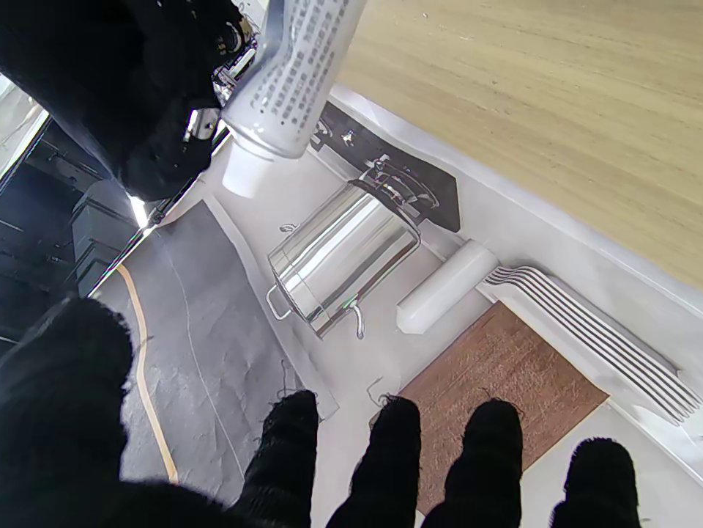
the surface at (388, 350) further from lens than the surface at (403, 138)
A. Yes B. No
B. No

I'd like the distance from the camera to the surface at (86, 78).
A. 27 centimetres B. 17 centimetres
B. 17 centimetres

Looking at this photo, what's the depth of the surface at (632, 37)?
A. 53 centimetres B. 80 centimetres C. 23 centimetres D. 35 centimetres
C. 23 centimetres

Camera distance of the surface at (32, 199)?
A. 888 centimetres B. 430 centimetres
B. 430 centimetres

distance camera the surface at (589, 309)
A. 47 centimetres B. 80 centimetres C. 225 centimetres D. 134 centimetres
A. 47 centimetres

